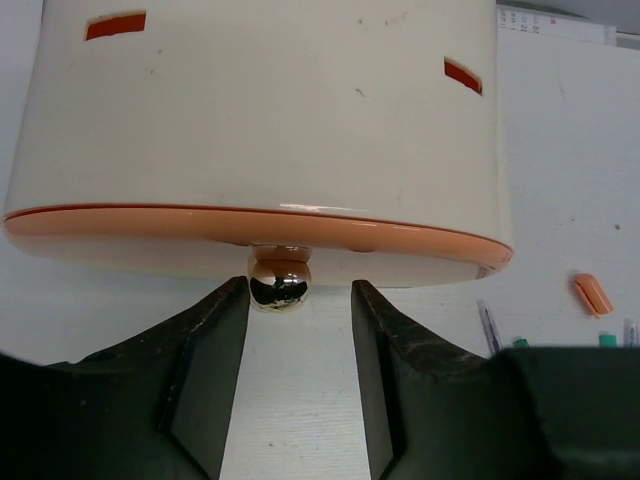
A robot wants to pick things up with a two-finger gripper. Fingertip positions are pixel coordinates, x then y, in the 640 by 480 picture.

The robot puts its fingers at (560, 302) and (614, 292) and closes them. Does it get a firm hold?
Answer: Yes

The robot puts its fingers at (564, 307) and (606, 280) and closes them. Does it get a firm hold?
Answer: Yes

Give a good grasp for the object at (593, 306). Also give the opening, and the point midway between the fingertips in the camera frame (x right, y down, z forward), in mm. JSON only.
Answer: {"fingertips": [[563, 294], [610, 295]], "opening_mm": 56, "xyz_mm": [283, 53, 400]}

